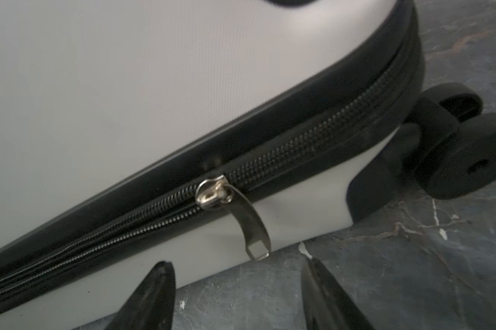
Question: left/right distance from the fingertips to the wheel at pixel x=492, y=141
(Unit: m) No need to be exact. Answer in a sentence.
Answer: To line the gripper up with the wheel at pixel x=492, y=141, it needs to move 0.13 m right.

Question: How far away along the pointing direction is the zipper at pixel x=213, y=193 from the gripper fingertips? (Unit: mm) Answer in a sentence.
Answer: In the pointing direction, the distance still to close between the jaws and the zipper at pixel x=213, y=193 is 10 mm.

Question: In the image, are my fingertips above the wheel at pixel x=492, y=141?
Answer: No.

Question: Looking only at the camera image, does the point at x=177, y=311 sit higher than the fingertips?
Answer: No.

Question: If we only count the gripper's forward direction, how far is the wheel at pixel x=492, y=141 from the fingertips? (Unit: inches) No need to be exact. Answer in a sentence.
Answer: Measured along the approach axis, the fingertips are short of the wheel at pixel x=492, y=141 by 2 in.

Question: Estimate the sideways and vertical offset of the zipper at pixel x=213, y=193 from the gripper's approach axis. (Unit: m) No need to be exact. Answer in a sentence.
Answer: The alignment correction needed for the zipper at pixel x=213, y=193 in gripper coordinates is 0.01 m left and 0.03 m up.

